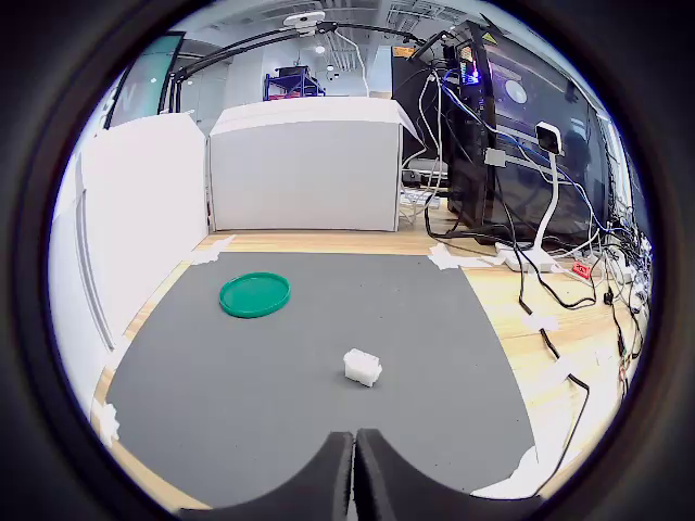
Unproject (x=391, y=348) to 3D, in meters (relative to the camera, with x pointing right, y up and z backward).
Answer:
(0.035, -0.070, -0.262)

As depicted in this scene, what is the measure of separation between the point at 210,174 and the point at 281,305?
32.1 cm

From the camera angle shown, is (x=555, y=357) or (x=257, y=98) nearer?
(x=555, y=357)

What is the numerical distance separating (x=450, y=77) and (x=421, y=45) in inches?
4.37

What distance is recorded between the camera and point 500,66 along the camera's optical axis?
32.1 cm

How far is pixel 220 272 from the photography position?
1.255ft

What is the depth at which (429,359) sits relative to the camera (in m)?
0.248

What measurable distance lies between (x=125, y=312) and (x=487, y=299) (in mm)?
444

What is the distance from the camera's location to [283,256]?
42.8 cm

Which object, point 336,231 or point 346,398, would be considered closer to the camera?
point 346,398

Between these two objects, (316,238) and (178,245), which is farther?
(316,238)

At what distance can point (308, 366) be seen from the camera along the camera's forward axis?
0.242m

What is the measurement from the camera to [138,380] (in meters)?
0.189

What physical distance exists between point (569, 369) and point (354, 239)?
390mm

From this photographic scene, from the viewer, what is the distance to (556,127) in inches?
14.16

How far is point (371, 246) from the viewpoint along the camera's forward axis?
0.459m

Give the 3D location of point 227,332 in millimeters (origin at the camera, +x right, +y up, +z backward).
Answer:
(-121, -62, -274)

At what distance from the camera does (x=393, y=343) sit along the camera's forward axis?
0.268 meters

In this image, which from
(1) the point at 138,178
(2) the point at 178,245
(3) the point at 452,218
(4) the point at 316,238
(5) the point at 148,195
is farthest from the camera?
(3) the point at 452,218

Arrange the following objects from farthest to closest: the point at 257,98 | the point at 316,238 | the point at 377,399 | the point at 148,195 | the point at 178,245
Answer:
the point at 257,98 > the point at 316,238 > the point at 178,245 > the point at 148,195 > the point at 377,399

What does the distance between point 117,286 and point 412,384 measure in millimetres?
333

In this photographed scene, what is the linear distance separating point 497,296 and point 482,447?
0.221 m

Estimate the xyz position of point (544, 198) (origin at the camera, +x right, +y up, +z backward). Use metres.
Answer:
(0.365, 0.134, -0.438)
